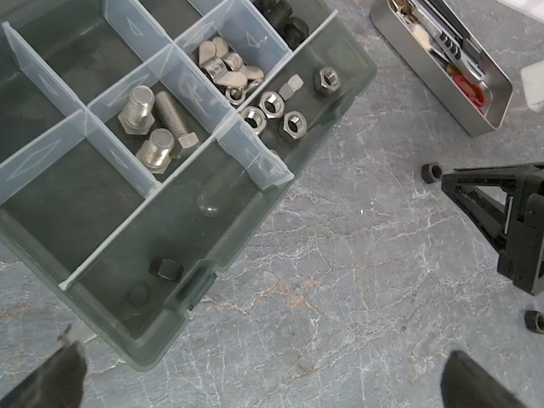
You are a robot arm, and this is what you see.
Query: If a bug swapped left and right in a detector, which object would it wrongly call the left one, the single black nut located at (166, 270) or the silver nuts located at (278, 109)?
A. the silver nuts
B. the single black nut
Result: A. the silver nuts
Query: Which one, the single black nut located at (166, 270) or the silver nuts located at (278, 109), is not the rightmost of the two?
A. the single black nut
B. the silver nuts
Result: A. the single black nut
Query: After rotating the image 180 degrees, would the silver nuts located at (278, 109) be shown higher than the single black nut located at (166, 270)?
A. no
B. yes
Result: A. no
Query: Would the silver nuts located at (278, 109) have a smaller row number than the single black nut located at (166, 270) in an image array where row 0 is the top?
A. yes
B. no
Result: A. yes
